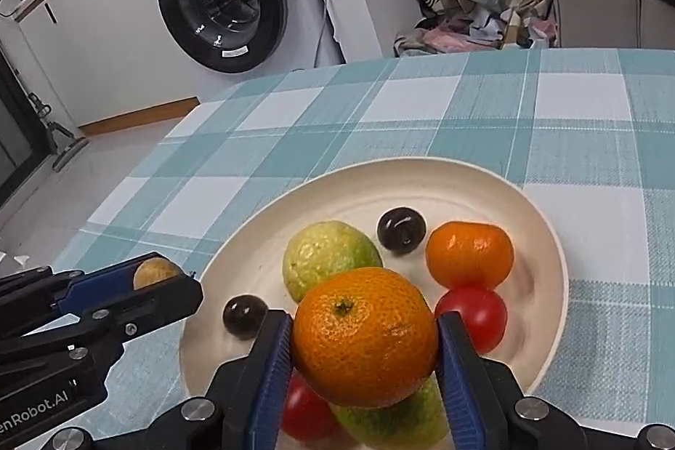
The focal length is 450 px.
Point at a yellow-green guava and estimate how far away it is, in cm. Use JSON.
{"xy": [328, 256], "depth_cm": 20.7}
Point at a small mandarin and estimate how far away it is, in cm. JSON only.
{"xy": [469, 253], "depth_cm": 19.6}
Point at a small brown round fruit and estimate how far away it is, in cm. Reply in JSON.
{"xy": [151, 272], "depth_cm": 19.0}
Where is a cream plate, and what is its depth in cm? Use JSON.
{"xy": [531, 224], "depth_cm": 21.7}
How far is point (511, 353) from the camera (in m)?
0.187
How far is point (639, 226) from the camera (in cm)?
21.6
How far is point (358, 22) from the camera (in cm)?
128.1
